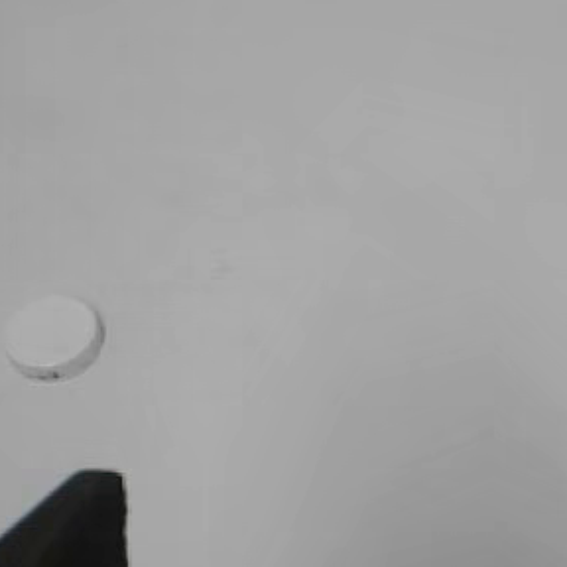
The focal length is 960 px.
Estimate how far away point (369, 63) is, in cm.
52.8
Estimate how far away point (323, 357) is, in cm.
41.2
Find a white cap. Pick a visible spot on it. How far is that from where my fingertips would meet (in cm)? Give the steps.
Where the fingertips would meet: at (363, 540), depth ≈ 12.1 cm
White cap: at (56, 335), depth ≈ 40.9 cm
Forward = object depth − fingertip depth = 40.9 − 12.1 = 28.8 cm
Right of the fingertips ≈ -13.3 cm
Down from the fingertips ≈ -2.7 cm
Distance = √(forward² + right² + down²) = √(28.8² + (-13.3)² + (-2.7)²) = 31.8 cm
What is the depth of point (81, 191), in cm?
46.6
